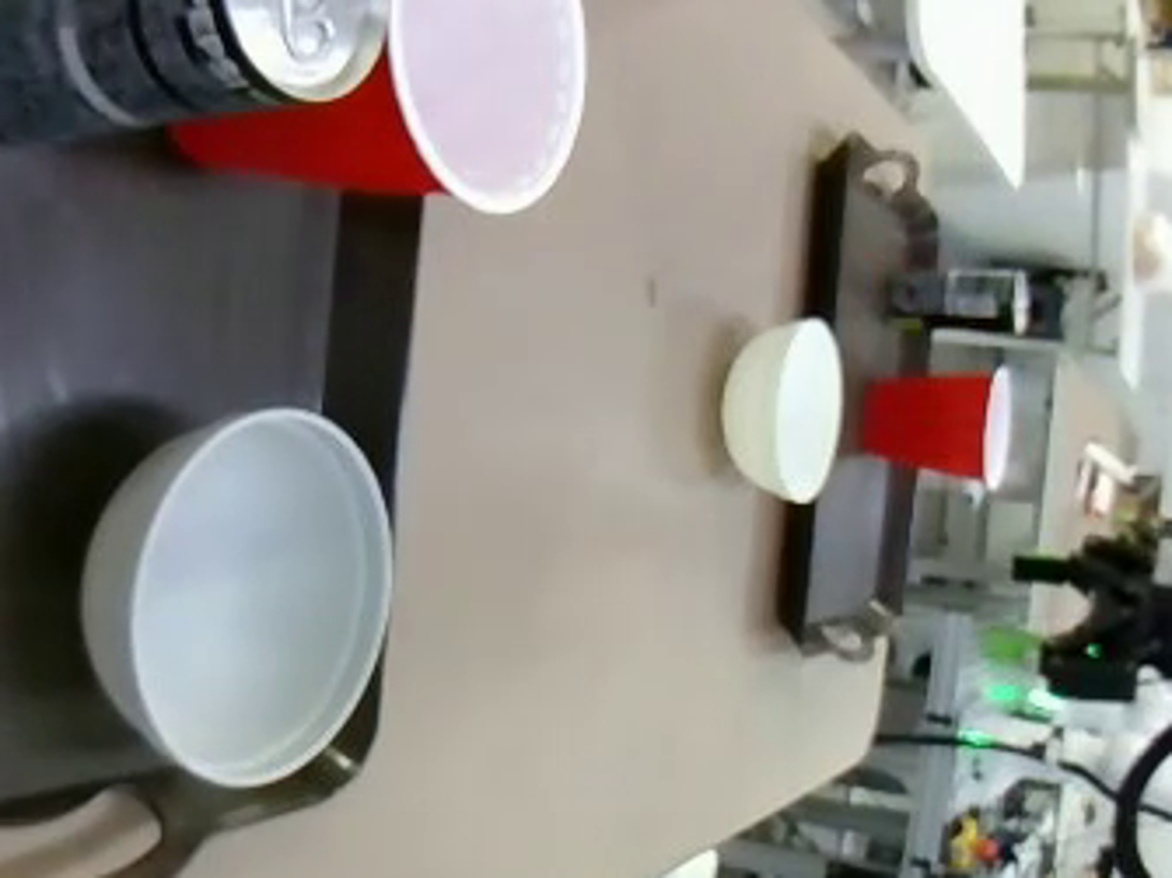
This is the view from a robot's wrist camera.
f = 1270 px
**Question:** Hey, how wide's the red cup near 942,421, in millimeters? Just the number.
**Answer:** 76

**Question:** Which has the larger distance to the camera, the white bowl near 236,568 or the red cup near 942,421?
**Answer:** red cup

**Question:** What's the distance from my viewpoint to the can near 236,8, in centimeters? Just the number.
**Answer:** 23.9

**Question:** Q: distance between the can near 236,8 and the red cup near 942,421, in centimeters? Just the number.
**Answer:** 82.5

